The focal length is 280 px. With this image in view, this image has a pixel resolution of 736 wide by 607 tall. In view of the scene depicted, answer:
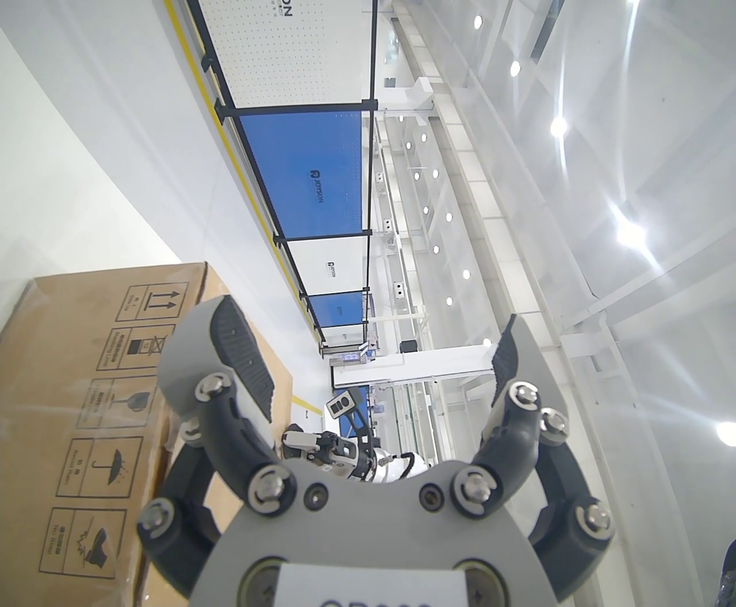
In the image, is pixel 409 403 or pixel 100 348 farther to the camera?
pixel 409 403

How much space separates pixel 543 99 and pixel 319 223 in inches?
194.35

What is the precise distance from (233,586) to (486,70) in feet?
27.98

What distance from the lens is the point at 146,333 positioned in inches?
7.93

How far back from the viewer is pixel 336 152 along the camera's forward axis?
7.751ft

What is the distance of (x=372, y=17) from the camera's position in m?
1.58

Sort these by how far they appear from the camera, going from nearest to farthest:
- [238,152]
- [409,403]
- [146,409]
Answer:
1. [146,409]
2. [238,152]
3. [409,403]

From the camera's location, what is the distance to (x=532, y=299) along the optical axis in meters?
5.70

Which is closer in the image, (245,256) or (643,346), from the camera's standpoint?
(245,256)

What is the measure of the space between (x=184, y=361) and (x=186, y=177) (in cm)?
189.3

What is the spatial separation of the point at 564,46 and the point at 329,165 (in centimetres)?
470.3

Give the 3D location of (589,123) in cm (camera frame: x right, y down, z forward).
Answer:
(332.6, -280.3, 398.2)

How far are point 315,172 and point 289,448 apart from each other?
256.9 centimetres

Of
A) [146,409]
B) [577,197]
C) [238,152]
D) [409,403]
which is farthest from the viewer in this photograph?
[409,403]

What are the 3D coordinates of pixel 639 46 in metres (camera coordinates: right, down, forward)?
(3.266, -3.175, 2.835)

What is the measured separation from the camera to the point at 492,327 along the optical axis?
659.9cm

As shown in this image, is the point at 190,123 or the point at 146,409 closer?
the point at 146,409

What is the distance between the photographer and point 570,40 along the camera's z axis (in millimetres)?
3817

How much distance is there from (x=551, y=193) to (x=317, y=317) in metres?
5.00

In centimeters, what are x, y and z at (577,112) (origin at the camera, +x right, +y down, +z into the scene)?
(326.5, -309.2, 414.9)

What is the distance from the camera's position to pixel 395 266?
8196 millimetres

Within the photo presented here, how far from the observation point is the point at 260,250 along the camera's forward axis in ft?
8.79

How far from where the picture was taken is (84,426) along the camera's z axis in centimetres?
15.7
